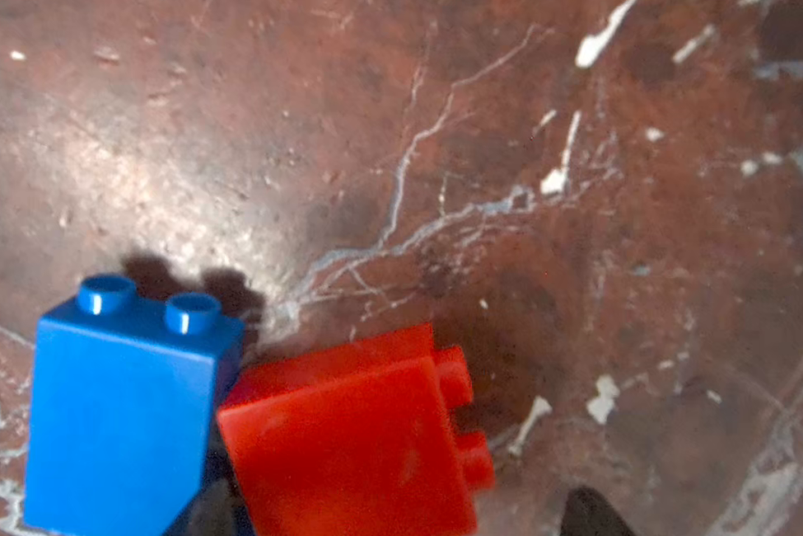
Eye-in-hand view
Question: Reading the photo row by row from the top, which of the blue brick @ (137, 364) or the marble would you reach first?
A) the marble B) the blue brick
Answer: A

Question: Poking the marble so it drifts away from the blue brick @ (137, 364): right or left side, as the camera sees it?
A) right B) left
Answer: B

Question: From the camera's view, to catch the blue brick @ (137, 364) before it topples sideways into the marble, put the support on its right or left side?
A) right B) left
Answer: A

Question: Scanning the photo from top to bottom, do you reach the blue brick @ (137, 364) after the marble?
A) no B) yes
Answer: B

